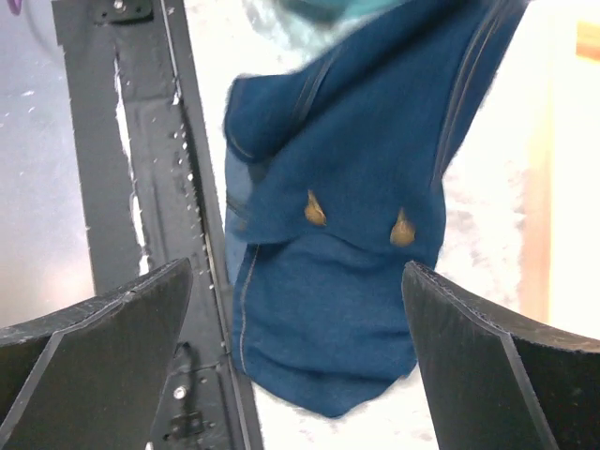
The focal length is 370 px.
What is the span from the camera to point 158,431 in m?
0.334

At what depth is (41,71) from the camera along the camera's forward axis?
423 millimetres

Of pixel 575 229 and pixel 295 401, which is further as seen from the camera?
pixel 575 229

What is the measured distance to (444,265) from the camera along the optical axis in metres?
0.395

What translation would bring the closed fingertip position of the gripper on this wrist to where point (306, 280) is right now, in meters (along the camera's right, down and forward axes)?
(0.004, 0.033, 0.185)

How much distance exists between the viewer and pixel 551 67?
16.45 inches

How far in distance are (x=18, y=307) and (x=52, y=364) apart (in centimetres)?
38.0

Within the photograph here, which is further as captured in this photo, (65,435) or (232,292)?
(232,292)

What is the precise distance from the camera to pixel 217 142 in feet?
1.366

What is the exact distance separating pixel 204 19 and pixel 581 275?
1.742 feet

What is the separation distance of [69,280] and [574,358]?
424mm

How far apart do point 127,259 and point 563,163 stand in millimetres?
460

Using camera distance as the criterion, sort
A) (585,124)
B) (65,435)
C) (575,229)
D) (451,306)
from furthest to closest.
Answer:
(585,124) > (575,229) > (451,306) > (65,435)

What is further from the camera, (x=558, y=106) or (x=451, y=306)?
(x=558, y=106)

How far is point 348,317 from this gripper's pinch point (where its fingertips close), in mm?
193

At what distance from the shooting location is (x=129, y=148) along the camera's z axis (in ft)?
1.330

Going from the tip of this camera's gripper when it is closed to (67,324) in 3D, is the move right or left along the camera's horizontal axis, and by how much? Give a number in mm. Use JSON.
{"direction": "left", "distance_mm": 48}

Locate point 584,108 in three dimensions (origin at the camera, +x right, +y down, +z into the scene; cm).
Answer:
(34.0, -14.1, 44.7)

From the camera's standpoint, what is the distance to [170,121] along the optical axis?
0.418m

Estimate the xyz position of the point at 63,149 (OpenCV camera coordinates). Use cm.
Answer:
(-26.9, -8.2, 40.2)

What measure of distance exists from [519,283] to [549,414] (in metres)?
0.384

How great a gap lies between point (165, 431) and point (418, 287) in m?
0.317

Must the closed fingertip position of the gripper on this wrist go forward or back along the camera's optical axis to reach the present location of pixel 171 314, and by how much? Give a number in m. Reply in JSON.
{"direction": "back", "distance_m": 0.020}

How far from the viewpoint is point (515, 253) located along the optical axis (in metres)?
0.402

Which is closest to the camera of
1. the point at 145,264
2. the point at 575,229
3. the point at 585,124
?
the point at 145,264

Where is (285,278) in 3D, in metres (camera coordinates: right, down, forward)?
(-0.020, 0.051, 0.339)

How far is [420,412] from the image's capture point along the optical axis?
0.359 m
